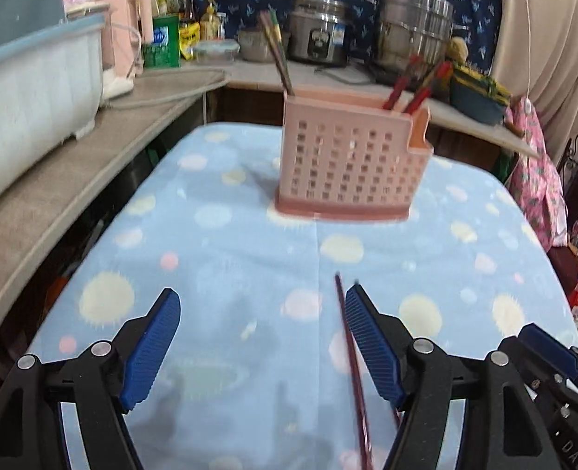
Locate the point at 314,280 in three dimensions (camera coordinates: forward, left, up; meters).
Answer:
(0.287, -0.026, -0.046)

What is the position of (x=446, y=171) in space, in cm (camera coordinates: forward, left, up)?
(49.2, -31.3, 11.7)

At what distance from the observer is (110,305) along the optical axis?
0.761 feet

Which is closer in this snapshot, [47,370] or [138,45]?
[47,370]

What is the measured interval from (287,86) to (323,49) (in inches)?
28.80

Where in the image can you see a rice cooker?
(318,38)

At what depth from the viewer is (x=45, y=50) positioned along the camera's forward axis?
0.591 ft

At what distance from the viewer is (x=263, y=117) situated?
2.704 ft

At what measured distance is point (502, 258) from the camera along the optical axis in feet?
1.09

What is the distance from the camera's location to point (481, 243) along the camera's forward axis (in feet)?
1.15

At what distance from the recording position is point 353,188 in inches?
12.89

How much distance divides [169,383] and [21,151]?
0.30 m

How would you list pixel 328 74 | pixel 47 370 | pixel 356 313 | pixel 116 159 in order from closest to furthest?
1. pixel 47 370
2. pixel 356 313
3. pixel 116 159
4. pixel 328 74

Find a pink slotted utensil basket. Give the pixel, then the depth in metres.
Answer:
(348,163), 0.308 metres

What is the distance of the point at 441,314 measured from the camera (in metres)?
0.27

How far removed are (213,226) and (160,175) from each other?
0.459 feet

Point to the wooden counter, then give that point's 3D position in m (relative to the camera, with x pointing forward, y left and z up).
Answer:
[42,228], at (0.202, 0.239, 0.001)

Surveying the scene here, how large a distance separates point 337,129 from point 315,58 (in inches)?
29.63

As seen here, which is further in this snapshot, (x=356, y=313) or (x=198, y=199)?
(x=198, y=199)

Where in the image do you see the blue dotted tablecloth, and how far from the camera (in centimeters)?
(214, 265), 28.6 centimeters

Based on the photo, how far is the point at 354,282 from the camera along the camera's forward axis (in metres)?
0.29
